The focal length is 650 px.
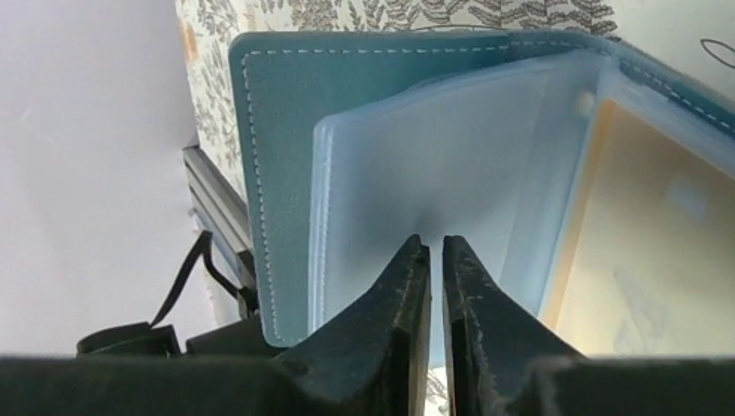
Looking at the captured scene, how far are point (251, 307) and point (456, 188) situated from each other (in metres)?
0.400

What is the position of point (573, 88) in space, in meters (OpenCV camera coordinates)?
(0.044, -0.026, 0.134)

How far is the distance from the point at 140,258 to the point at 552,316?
2.042 ft

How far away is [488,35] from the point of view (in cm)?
13.5

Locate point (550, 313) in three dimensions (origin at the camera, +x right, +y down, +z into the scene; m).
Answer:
(0.049, 0.028, 0.168)

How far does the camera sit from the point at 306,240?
157 mm

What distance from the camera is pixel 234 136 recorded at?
476mm

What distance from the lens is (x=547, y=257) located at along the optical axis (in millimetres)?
160

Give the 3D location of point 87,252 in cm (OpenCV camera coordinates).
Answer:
(-28.2, 4.4, 69.1)

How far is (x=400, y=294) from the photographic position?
0.108 metres

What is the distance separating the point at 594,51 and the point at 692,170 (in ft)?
0.112

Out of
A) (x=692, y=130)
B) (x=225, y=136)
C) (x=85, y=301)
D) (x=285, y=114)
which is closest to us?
(x=692, y=130)

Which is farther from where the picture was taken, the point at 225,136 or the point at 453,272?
the point at 225,136

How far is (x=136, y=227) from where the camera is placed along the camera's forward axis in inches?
27.71

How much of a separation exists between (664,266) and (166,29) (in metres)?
0.596

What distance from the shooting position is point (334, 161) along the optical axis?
0.133 m

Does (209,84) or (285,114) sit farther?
(209,84)

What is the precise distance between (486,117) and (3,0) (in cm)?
57.0

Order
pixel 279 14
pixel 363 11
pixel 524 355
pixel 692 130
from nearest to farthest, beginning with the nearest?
pixel 524 355 < pixel 692 130 < pixel 363 11 < pixel 279 14

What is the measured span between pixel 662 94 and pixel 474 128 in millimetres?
39

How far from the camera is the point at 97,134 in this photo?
25.56 inches

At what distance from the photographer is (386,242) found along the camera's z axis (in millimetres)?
147

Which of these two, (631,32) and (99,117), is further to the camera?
(99,117)
